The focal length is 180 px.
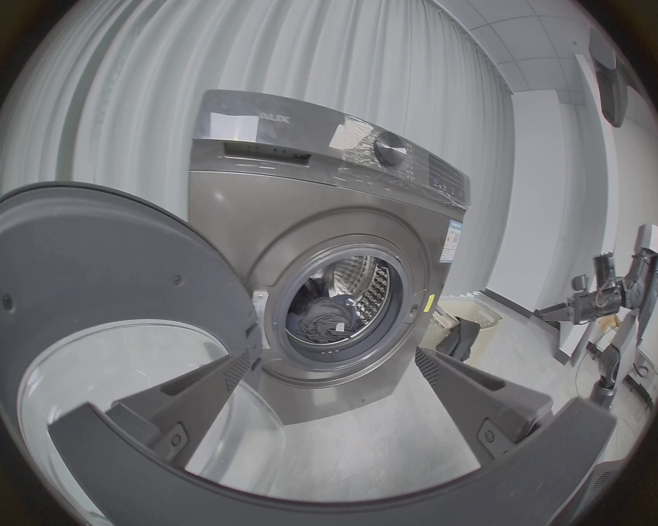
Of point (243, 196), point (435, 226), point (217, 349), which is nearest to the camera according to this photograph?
point (217, 349)

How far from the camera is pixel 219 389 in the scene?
0.064 metres

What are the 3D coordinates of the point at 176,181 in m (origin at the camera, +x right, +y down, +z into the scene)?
(-0.658, -0.351, 0.578)

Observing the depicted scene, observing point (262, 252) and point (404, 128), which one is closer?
point (262, 252)

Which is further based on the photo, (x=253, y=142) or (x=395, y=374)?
(x=395, y=374)

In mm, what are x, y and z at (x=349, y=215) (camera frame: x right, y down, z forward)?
(34, -80, 295)

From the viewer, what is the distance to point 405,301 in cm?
41.3

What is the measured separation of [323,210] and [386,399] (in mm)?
774

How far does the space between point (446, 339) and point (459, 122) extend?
1455mm

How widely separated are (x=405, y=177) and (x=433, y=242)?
0.177m

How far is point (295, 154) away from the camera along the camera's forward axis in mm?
223

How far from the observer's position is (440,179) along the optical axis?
1.049 ft

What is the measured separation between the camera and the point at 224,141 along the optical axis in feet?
0.590

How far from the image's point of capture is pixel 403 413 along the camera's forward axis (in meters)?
0.538

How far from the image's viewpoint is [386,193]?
29.0 centimetres

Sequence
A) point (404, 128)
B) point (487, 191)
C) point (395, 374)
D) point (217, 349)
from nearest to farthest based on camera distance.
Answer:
point (217, 349), point (395, 374), point (404, 128), point (487, 191)

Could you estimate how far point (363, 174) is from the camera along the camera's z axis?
0.862 feet

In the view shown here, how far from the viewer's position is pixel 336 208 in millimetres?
274

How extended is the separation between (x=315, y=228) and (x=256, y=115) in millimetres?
187

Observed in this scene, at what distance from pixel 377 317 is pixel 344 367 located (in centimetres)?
17.0

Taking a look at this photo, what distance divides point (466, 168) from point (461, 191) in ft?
3.801

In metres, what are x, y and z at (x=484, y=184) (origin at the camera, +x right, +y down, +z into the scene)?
(1.391, -0.700, 1.185)

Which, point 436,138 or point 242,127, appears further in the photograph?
point 436,138
